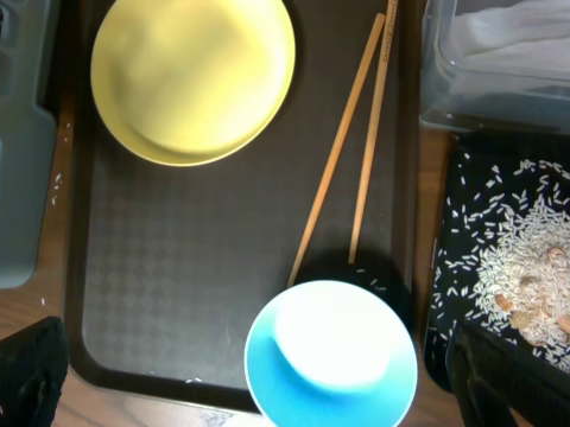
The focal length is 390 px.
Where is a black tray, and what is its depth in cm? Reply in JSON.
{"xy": [187, 236], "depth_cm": 34.4}
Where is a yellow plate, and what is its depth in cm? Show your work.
Location: (191, 67)
Endpoints: (92, 83), (289, 83)
Apparent size = 289 - 92 = 197 px
Real size ≈ 17.9 cm
Distance from the camera = focal length * real size / apparent size = 390 * 17.9 / 197 = 35.4 cm
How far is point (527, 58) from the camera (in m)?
0.28
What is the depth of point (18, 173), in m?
0.34
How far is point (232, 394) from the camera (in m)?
0.33
